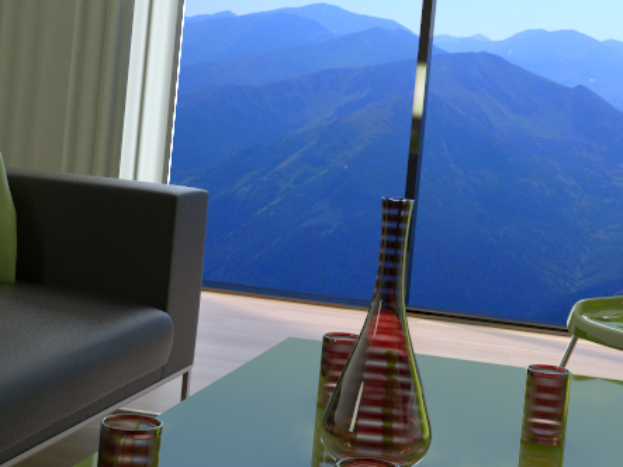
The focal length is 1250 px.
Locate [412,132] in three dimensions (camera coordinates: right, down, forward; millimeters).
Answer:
(435, -432, 5332)

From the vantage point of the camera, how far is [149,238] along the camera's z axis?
3.14m

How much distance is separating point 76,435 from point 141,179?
241 cm

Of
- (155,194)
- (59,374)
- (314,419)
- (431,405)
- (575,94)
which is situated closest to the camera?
(314,419)

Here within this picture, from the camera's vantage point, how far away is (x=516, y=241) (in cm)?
1139

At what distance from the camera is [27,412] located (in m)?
2.36

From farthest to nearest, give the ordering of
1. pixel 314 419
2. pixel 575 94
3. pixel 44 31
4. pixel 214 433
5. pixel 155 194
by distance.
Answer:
pixel 575 94
pixel 44 31
pixel 155 194
pixel 314 419
pixel 214 433

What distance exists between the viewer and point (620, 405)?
2421mm

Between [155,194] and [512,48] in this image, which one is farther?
[512,48]

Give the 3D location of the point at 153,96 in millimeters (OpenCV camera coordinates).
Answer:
(-684, -598, 5441)

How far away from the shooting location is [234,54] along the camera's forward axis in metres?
11.3

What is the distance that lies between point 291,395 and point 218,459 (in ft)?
1.43

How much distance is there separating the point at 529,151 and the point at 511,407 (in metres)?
9.17

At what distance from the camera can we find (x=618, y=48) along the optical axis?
1101cm

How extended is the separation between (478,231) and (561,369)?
9.39 m

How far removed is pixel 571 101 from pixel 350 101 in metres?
2.02

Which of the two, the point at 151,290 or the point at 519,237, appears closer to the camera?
the point at 151,290

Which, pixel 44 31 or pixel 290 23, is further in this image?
pixel 290 23

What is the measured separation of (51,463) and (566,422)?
1336 millimetres

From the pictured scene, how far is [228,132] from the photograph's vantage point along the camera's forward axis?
11.4m

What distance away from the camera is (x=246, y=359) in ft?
13.9

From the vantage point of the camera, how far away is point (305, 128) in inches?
452

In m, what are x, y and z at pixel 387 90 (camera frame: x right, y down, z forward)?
(0.70, -1.32, 11.44)
